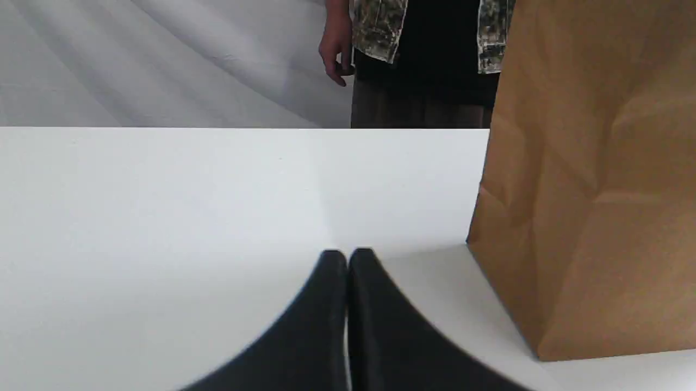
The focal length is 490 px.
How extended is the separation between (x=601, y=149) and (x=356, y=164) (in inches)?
13.72

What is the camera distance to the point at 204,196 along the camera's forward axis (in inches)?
20.14

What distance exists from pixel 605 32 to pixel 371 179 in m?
0.327

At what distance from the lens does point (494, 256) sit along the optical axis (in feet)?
1.275

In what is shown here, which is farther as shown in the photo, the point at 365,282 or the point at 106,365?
the point at 106,365

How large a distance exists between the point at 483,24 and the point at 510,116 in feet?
1.649

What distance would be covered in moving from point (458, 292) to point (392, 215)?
0.121 meters

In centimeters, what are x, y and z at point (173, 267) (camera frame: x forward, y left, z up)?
(40.9, 14.0, -8.4)

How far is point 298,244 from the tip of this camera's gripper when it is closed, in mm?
329

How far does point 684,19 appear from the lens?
0.240 meters

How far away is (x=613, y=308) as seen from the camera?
1.027ft

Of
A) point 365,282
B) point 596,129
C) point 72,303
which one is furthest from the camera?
point 72,303

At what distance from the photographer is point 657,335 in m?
0.333

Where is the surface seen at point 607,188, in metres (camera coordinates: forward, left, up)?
(0.269, -0.144, -0.012)

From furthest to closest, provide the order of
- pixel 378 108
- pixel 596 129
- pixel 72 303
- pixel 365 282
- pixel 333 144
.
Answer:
pixel 378 108
pixel 333 144
pixel 72 303
pixel 596 129
pixel 365 282

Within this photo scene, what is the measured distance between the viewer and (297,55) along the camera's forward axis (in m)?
1.036

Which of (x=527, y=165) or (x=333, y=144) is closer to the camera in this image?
(x=527, y=165)

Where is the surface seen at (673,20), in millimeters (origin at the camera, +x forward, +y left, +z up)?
(241, -162, 72)

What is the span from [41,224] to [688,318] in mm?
526

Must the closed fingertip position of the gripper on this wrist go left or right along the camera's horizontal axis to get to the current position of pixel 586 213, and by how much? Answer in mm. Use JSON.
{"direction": "right", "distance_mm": 136}

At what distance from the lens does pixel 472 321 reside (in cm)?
36.8

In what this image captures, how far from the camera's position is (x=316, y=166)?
22.93 inches

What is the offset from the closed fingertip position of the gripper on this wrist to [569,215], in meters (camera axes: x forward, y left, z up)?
(0.171, -0.133, 0.000)

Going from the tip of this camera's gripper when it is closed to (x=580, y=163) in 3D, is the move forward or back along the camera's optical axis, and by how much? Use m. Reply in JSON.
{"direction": "forward", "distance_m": 0.161}

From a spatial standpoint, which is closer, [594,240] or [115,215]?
[594,240]

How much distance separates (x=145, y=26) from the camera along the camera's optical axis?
3.102 feet

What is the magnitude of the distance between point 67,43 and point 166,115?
0.217 metres
